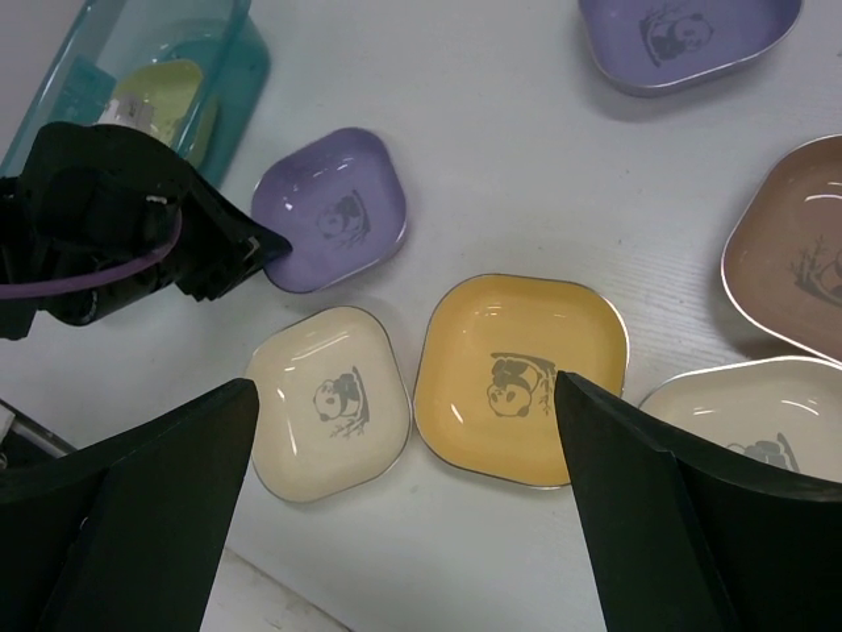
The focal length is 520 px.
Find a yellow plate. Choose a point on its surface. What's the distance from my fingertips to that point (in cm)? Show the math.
Where the fingertips would meet: pixel (405, 387), depth ≈ 14.9 cm
Yellow plate: pixel (504, 332), depth ≈ 40.3 cm
Ahead = object depth - fingertip depth = 40.3 - 14.9 = 25.4 cm
Right of the fingertips ≈ 6.8 cm
Down from the fingertips ≈ -0.9 cm
Total distance = √(ahead² + right² + down²) = √(25.4² + 6.8² + (-0.9)²) = 26.3 cm
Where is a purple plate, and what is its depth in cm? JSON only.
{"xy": [334, 198], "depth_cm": 48.7}
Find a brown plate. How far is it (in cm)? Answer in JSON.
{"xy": [782, 260], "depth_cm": 34.9}
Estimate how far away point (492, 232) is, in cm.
43.2
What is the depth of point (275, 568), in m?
0.428
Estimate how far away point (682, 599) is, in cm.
7.7
